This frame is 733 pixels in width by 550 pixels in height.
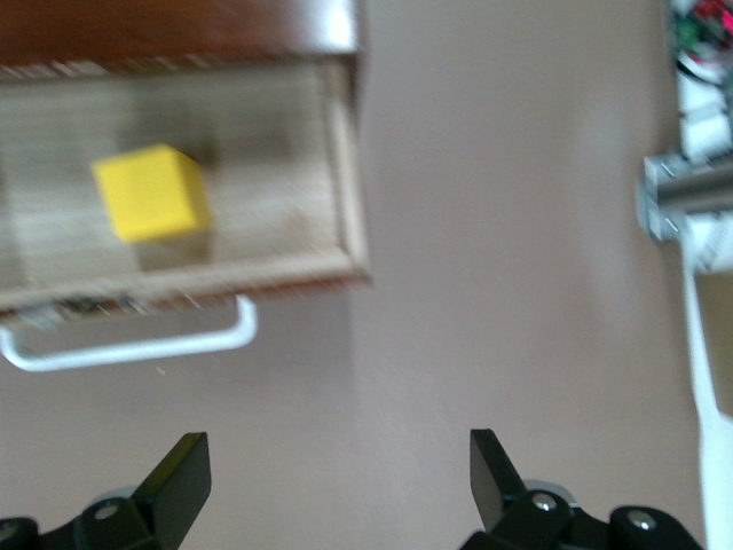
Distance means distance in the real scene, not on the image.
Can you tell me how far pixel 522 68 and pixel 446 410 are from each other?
36.3cm

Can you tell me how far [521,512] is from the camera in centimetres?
10.0

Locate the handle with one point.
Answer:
(128, 352)

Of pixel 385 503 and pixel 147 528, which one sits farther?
pixel 385 503

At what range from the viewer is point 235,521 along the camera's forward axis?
0.44 meters

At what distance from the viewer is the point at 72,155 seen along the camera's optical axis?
317 mm

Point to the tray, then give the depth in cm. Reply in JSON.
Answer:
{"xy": [345, 173], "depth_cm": 28.0}

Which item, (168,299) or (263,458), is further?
(263,458)

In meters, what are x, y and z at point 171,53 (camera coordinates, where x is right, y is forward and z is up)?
(-0.105, 0.232, 0.118)

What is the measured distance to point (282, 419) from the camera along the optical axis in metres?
0.45

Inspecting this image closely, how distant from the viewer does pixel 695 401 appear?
479 mm

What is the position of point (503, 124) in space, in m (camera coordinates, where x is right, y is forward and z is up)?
(0.138, 0.455, 0.157)

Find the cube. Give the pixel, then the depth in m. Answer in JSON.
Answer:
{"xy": [151, 191], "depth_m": 0.275}

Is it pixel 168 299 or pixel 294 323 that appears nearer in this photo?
pixel 168 299

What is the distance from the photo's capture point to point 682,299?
475 millimetres

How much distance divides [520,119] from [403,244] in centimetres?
17.8

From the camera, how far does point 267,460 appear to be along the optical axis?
0.45 meters

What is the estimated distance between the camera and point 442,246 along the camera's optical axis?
453 mm

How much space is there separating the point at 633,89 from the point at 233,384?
51.6cm

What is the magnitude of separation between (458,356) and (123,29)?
382mm
